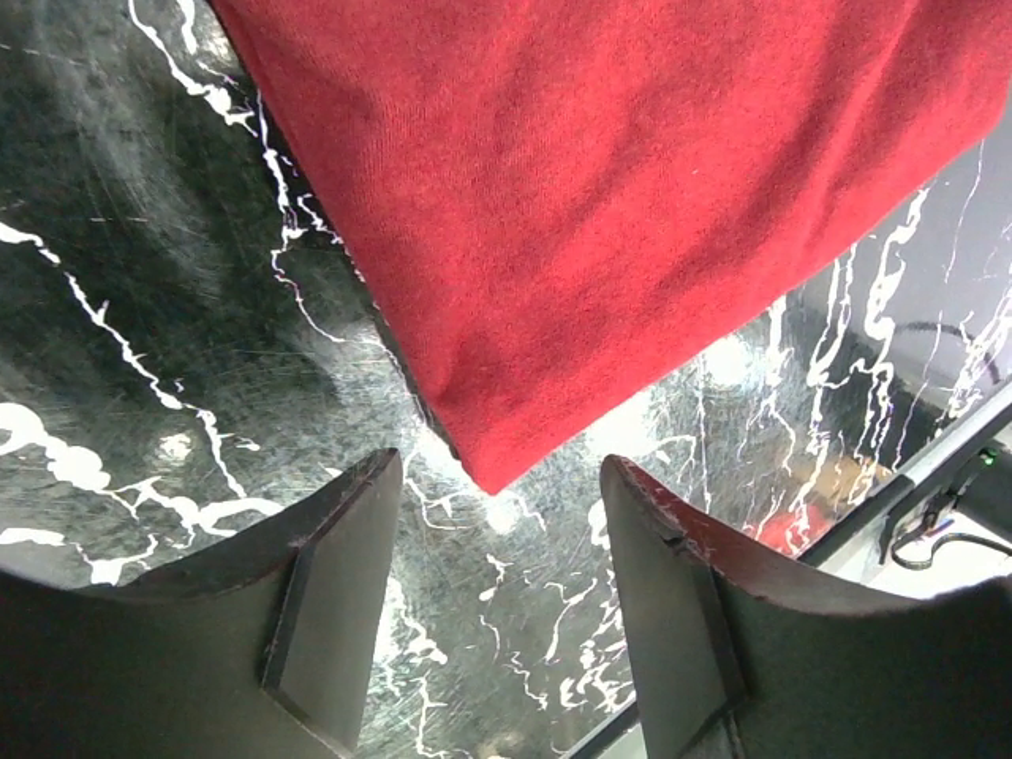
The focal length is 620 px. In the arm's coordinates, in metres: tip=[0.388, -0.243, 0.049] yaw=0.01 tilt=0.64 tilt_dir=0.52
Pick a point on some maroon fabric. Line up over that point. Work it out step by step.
Maroon fabric: at (571, 190)
Spot straight below the gripper: (458, 421)
Error right in the picture ≈ 0.033 m
Error up in the picture ≈ 0.057 m
Picture right, in the arm's axes = (cos(yaw), sin(yaw)) = (cos(0.01), sin(0.01)) = (1.000, 0.010)
Picture up, in the arm's axes = (-sin(yaw), cos(yaw)) = (-0.010, 1.000)
Move = error right × picture right + error up × picture up = 0.033 × (1.000, 0.010) + 0.057 × (-0.010, 1.000) = (0.032, 0.057) m
Target = tip + move = (0.388, -0.243) + (0.032, 0.057) = (0.420, -0.186) m
Distance to move = √(0.032² + 0.057²) = 0.065 m
Already lined up (within 0.02 m)? 0.065 ≥ 0.02, so no
